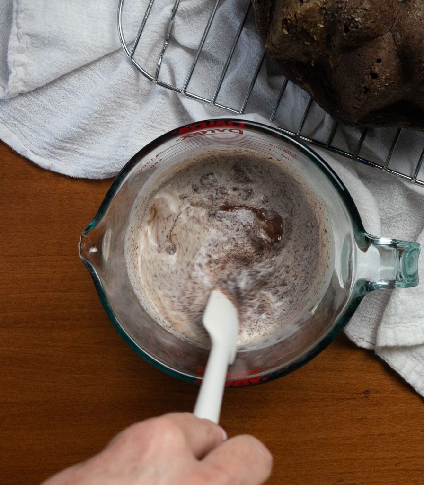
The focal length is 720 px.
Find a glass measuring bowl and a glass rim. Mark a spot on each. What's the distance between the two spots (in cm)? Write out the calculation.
Glass measuring bowl: at (331, 306), depth ≈ 56.4 cm
Glass rim: at (310, 158), depth ≈ 53.4 cm
Gap in the image plane ≈ 11.5 cm
Depth gap = 56.4 - 53.4 = 3.0 cm
Total distance = sqrt(gap in the image plane^2 + depth gap^2) = sqrt(11.5^2 + 3.0^2) = 11.9 cm
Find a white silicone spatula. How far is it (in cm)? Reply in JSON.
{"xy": [218, 354], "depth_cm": 53.0}
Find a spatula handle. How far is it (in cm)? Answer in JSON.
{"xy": [213, 384], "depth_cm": 49.5}
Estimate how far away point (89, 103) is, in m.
0.621
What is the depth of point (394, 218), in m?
0.619
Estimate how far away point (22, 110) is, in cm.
63.2
